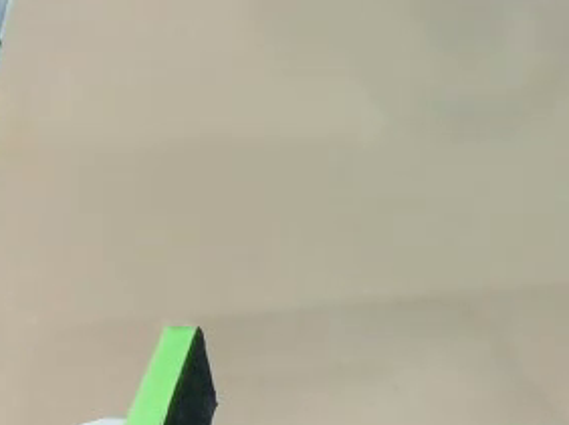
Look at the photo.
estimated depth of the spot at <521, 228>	48.8 centimetres
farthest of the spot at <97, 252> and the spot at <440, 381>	The spot at <97, 252>
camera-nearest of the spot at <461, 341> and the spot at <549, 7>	The spot at <461, 341>
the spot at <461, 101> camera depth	53.4 centimetres
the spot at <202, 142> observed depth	56.4 centimetres
